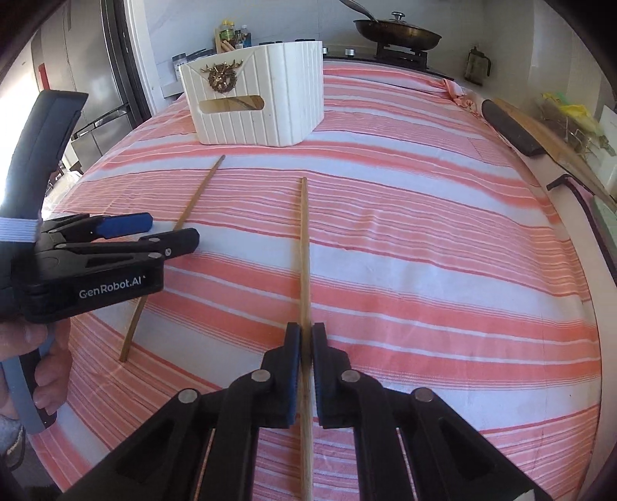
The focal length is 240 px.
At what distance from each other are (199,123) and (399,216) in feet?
0.882

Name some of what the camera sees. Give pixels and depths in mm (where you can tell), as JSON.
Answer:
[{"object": "basket", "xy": [254, 103], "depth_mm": 208}, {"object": "wooden board", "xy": [547, 139]}, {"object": "frying pan", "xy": [397, 32]}, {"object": "steel fridge", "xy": [108, 77]}, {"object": "black block", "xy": [508, 127]}]

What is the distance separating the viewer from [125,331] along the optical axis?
0.127 meters

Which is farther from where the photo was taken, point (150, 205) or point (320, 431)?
point (150, 205)

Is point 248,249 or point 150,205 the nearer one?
point 248,249

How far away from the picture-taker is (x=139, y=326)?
0.424 feet

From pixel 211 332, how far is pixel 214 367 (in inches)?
0.86

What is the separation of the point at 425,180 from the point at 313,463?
0.243 metres

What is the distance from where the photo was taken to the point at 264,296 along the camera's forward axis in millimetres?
141

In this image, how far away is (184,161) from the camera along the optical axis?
0.251m

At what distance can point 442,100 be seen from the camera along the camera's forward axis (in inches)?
15.64

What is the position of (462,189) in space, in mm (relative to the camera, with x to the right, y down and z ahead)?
(163, -80, 194)

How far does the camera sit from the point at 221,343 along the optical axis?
12.4 cm

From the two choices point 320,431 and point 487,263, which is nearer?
point 320,431

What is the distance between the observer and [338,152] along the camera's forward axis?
23.3cm

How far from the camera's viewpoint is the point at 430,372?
0.353ft

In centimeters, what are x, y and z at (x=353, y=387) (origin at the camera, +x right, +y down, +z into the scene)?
(1.6, 4.0, 7.1)

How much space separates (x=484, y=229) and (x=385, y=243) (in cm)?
10.4
